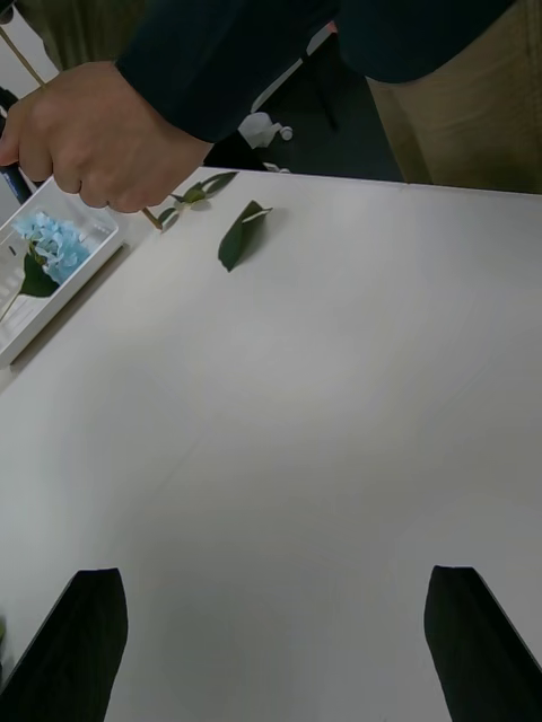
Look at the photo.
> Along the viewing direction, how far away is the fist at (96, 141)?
Around 0.311 m.
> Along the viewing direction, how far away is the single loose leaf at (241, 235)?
Around 0.587 m.
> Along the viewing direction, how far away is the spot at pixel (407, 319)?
Around 0.401 m.
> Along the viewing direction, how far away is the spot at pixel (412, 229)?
Around 0.461 m.
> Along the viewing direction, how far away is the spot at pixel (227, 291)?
Around 0.568 m.
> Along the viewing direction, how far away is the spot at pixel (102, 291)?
Around 0.755 m.
